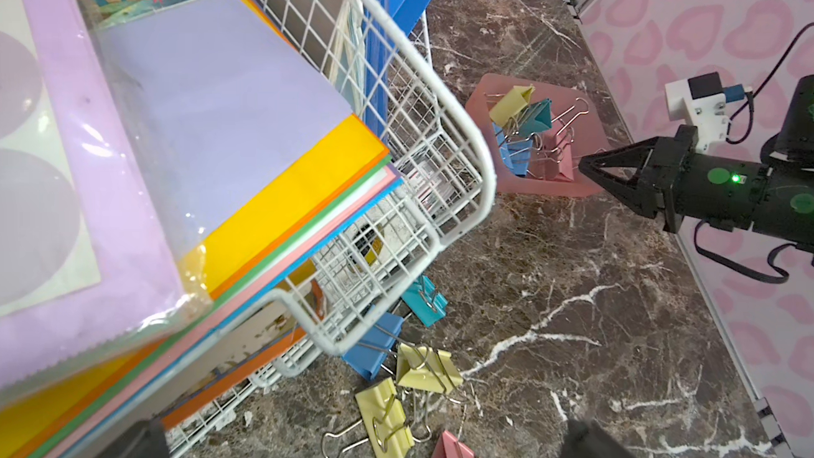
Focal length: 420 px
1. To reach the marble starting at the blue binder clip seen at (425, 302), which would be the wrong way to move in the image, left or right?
Left.
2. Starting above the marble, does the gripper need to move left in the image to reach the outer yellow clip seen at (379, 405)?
Yes.
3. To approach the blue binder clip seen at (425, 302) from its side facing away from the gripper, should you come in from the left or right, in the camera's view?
Right.
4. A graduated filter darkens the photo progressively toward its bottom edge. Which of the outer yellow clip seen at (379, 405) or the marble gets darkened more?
The outer yellow clip.
